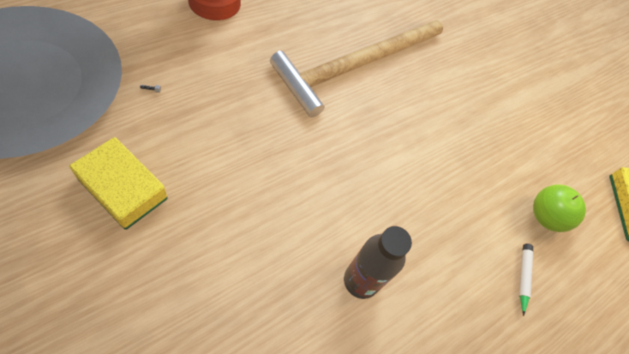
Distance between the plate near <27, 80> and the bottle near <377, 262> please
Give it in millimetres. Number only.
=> 512
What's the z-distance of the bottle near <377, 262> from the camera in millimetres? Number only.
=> 443
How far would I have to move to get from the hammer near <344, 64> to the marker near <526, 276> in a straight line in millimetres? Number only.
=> 389
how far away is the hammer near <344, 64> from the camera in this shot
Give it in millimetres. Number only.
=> 674
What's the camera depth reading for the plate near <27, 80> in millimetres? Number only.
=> 605
